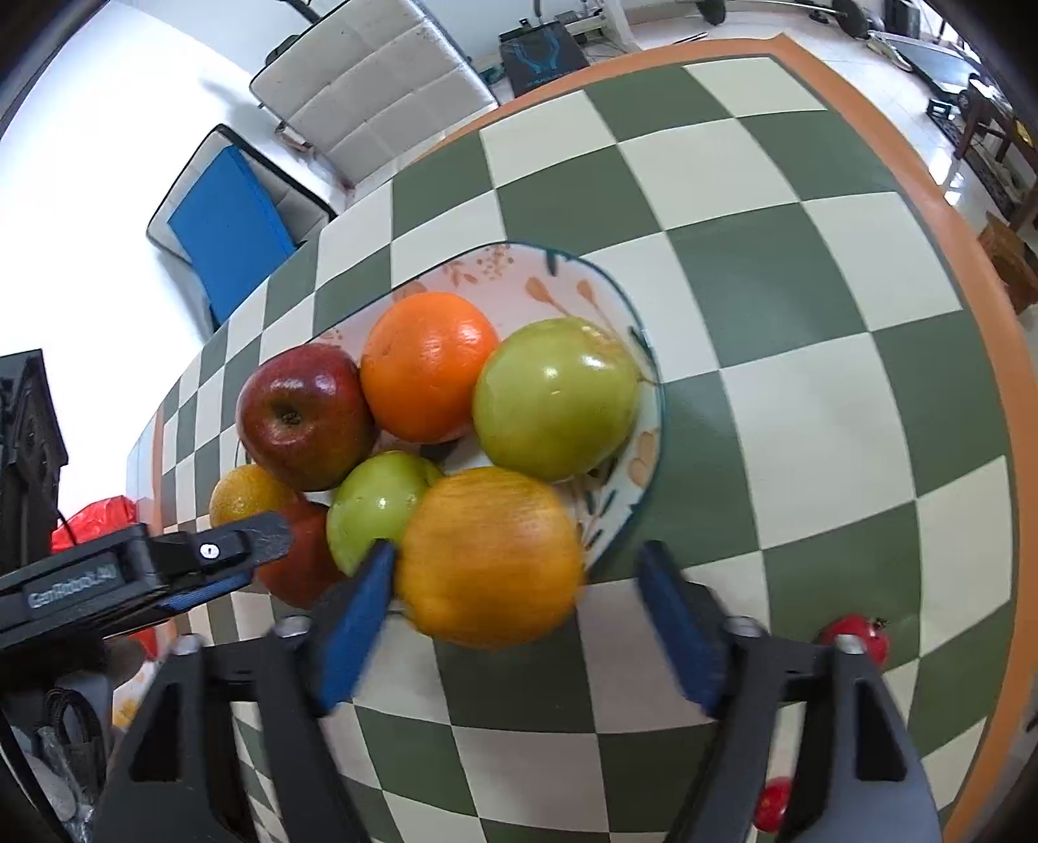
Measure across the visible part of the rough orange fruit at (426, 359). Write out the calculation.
Actual size: about 6.0 cm
Edges: (400, 438), (449, 293)
Size in the image = sqrt((449 - 400)^2 + (438 - 293)^2) = 153 px
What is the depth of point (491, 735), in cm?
16.5
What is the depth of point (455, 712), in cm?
17.5
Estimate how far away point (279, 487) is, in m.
0.196
